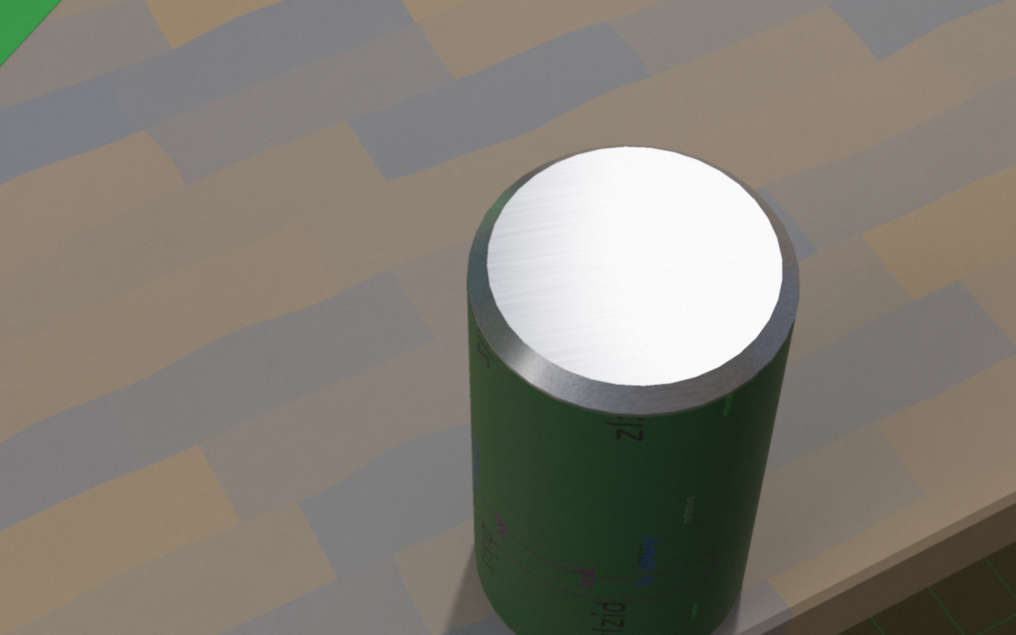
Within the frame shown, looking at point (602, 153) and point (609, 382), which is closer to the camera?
point (609, 382)

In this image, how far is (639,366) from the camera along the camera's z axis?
1.291ft

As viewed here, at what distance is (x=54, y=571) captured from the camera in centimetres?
50.6

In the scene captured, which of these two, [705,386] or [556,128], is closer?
[705,386]

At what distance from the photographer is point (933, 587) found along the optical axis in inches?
56.83

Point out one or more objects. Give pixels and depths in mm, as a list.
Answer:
- can (623, 390): 391 mm

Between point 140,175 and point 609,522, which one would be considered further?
point 140,175

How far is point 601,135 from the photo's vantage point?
0.584 m

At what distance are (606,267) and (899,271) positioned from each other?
17.3 centimetres

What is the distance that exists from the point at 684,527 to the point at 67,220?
21.9 centimetres

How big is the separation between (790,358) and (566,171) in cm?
14.1

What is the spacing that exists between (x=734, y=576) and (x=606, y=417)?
0.324ft

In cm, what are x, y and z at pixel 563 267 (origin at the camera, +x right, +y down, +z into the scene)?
(1.1, -1.0, 40.7)

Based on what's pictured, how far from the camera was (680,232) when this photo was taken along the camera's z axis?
412mm

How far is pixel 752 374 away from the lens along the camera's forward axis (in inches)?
15.62

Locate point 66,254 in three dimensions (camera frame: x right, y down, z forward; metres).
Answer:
(-0.120, -0.017, 0.560)

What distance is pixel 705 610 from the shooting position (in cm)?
47.5

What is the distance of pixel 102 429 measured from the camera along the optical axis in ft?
1.734
